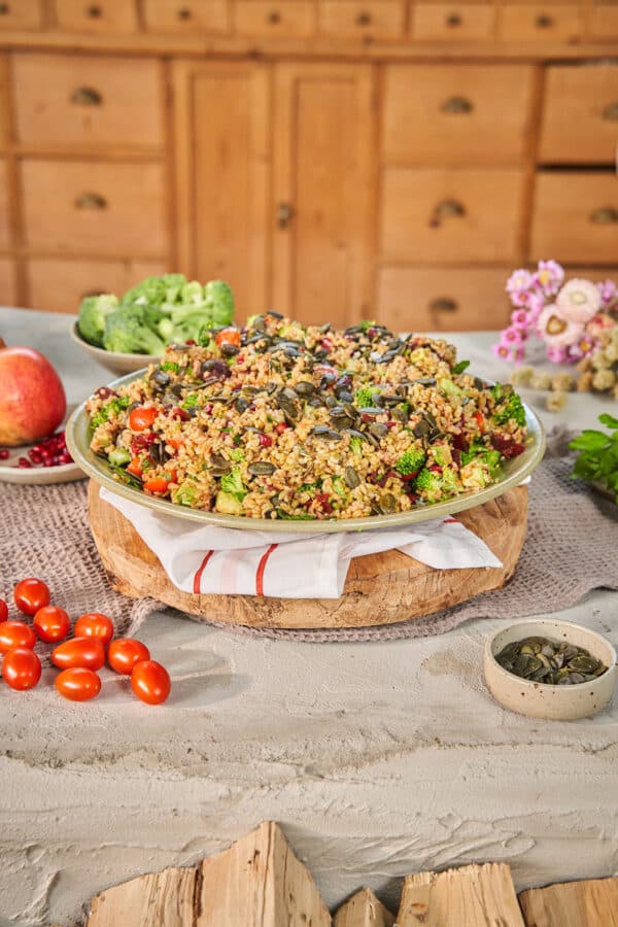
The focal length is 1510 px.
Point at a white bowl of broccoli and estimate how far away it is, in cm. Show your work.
Position in the image: (149, 319)
Opposite edges: (75, 340), (232, 295)
Size in pixels = sqrt((232 - 75)**2 + (340 - 295)**2) = 163 px
True size ~ 16.9 cm
Depth = focal length * true size / size in pixels = 1510 * 16.9 / 163 = 156.6 cm
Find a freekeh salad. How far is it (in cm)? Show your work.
Position in the image: (306, 423)
Opposite edges: (90, 423), (525, 420)
Size in pixels = sqrt((525 - 90)**2 + (423 - 420)**2) = 435 px
True size ~ 34.9 cm
Depth = focal length * true size / size in pixels = 1510 * 34.9 / 435 = 121.1 cm
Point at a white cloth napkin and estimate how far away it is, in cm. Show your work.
Position in the image: (289, 553)
Opposite edges: (101, 498), (500, 562)
Size in pixels = sqrt((500 - 101)**2 + (562 - 498)**2) = 404 px
True size ~ 30.7 cm
Depth = focal length * true size / size in pixels = 1510 * 30.7 / 404 = 114.7 cm
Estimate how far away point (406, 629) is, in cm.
115.4
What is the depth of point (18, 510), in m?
1.318
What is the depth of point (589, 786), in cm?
103.9
